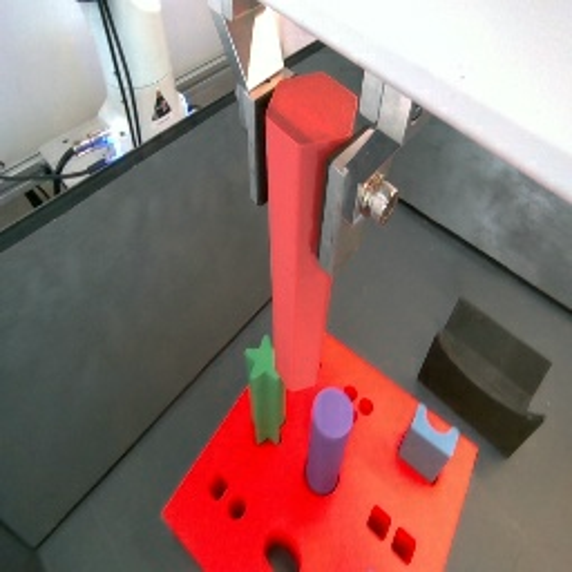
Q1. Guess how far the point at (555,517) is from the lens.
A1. Looks like 14.7 in.

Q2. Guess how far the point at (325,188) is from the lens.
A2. Looks like 5.0 in.

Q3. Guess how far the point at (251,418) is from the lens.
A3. Looks like 14.9 in.

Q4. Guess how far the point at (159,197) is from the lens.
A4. Looks like 17.0 in.

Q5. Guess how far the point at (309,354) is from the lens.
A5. Looks like 8.6 in.

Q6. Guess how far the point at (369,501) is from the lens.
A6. Looks like 13.2 in.

